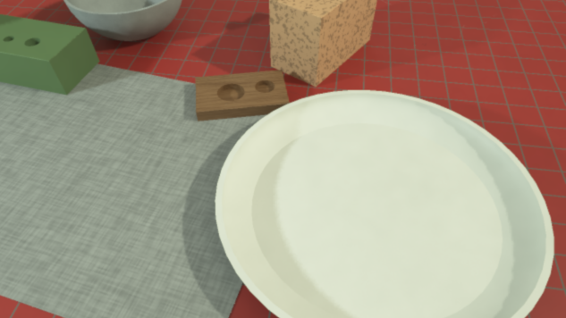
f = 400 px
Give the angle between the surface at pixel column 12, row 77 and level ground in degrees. 90
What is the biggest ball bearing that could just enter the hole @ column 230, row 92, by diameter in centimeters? 2.6
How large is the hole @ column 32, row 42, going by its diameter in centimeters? 1.4
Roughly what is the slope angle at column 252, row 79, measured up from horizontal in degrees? 1
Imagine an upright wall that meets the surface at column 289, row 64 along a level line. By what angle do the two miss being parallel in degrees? 0
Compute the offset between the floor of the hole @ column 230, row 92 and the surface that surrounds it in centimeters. 0.6
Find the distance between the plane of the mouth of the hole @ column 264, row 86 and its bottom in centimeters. 0.5
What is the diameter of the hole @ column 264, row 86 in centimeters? 1.9
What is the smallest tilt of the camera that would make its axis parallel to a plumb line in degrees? 43
